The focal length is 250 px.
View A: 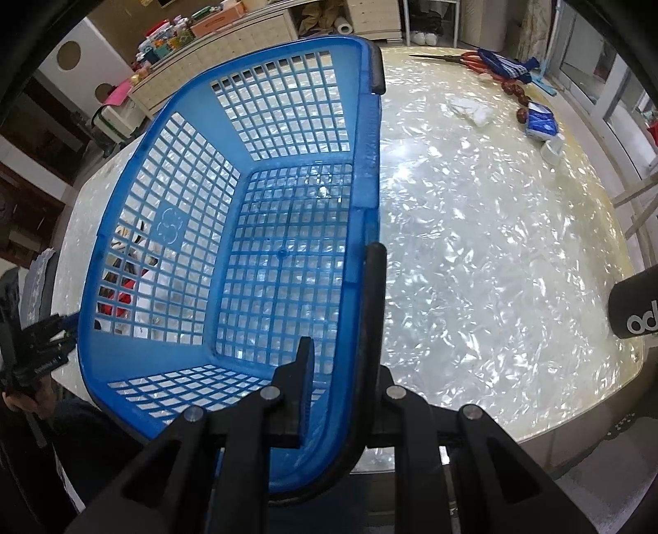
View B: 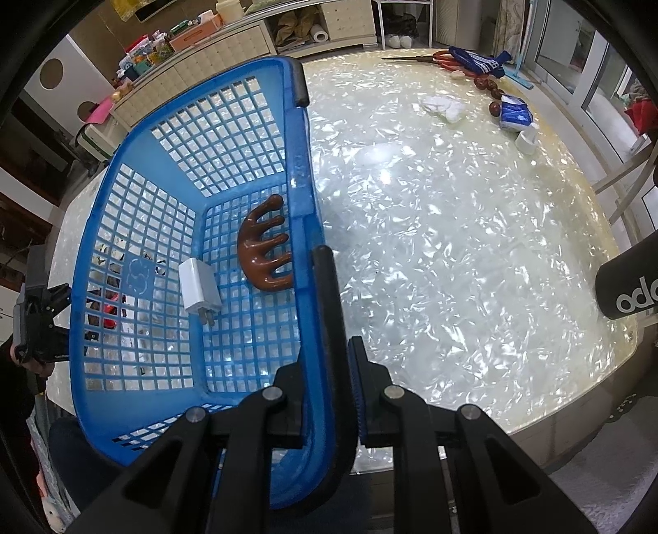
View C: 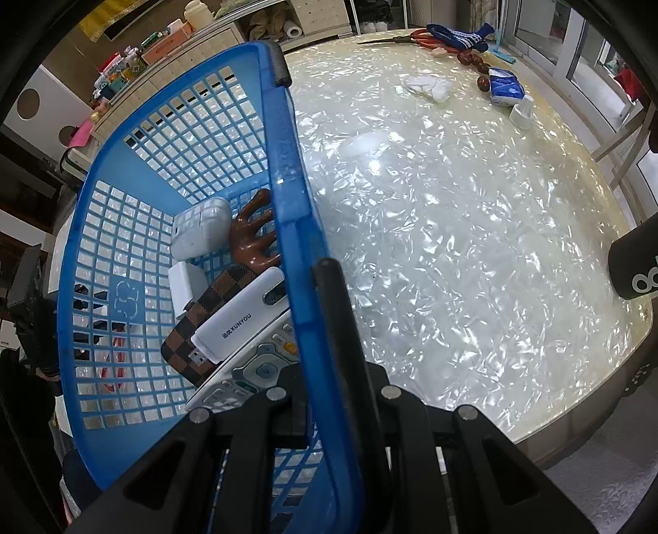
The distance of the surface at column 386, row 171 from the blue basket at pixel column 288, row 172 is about 0.172 m.
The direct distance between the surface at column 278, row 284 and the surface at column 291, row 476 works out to 0.115 m.
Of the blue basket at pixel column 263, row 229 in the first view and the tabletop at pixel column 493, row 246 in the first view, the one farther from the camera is the blue basket.
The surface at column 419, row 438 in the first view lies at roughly 0.054 m from the camera.
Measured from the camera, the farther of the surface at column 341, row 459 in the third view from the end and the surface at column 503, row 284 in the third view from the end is the surface at column 503, row 284 in the third view from the end.
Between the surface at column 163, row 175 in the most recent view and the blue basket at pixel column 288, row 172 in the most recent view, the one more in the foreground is the blue basket at pixel column 288, row 172 in the most recent view.
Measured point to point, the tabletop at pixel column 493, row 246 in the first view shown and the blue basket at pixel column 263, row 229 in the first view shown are 0.222 m apart.
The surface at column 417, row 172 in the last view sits 0.204 m from the camera.
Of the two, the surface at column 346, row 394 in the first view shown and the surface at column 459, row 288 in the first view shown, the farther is the surface at column 459, row 288 in the first view shown.
